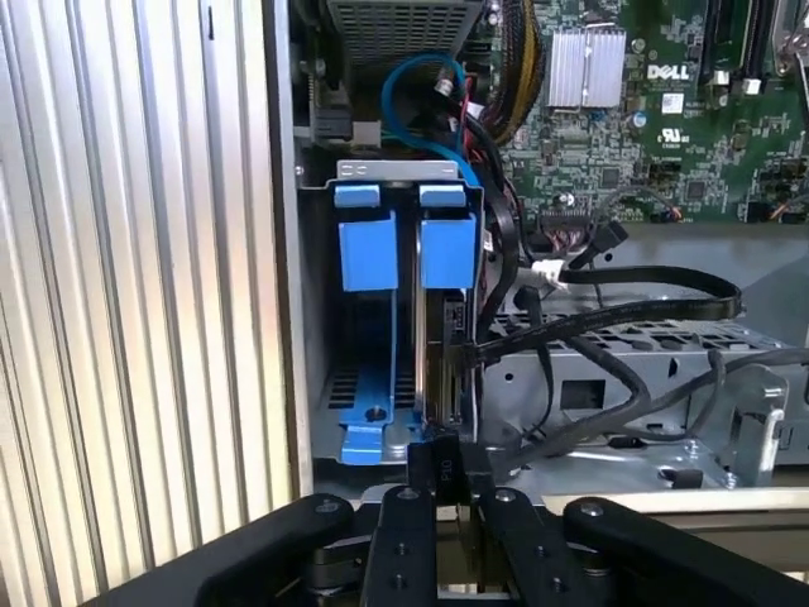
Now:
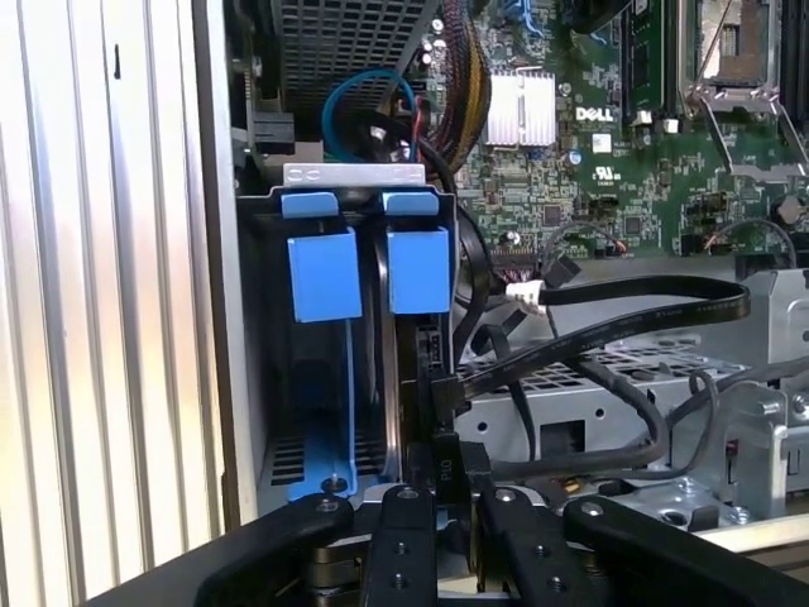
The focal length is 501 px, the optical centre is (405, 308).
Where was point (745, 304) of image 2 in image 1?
[734, 305]
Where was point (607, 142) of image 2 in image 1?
[679, 102]
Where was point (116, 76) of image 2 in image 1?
[210, 37]
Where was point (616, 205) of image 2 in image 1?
[678, 169]
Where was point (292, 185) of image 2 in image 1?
[344, 178]
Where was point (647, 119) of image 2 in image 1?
[724, 80]
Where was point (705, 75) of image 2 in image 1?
[806, 24]
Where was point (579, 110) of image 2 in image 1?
[652, 68]
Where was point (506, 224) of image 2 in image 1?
[561, 185]
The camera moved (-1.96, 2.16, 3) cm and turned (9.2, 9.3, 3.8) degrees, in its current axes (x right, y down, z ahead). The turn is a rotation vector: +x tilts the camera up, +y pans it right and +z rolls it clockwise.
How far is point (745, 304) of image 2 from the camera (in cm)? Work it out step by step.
Match in image 1: (734, 305)
Lens distortion: small
Corrected for the turn = (734, 305) rotated by (-9.2, -9.3, -3.8) degrees = (632, 365)
Disparity in x = 632 − 745 = -113 px
Pixels from centre = 632 − 405 = 227 px
Depth = (focal length × move right − pixels from centre × move ahead) ÷ disparity = (501 × (-1.96) − 227 × 3) ÷ (-113) = (-981.96 − 681) ÷ (-113) = -1662.96 ÷ (-113) = 14.7 cm
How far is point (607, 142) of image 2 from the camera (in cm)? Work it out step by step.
Match in image 1: (679, 102)
Lens distortion: small
Corrected for the turn = (679, 102) rotated by (-9.2, -9.3, -3.8) degrees = (561, 188)
Disparity in x = 561 − 607 = -46 px
Pixels from centre = 561 − 405 = 156 px
Depth = (focal length × move right − pixels from centre × move ahead) ÷ disparity = (501 × (-1.96) − 156 × 3) ÷ (-46) = (-981.96 − 468) ÷ (-46) = -1449.96 ÷ (-46) = 31.5 cm
